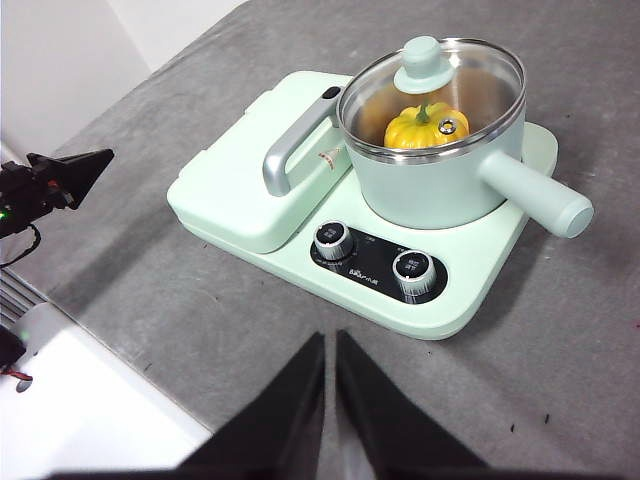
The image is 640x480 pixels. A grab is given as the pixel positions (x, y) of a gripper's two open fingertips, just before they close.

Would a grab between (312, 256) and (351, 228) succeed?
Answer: Yes

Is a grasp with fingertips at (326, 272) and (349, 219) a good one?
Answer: No

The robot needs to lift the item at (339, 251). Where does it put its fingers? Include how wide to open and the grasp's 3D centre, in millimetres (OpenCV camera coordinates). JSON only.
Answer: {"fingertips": [[314, 226], [359, 262]], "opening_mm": 68, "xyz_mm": [7, 5, 419]}

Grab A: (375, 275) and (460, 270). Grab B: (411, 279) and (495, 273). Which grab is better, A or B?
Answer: A

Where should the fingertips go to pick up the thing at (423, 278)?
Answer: [[384, 283], [448, 269]]

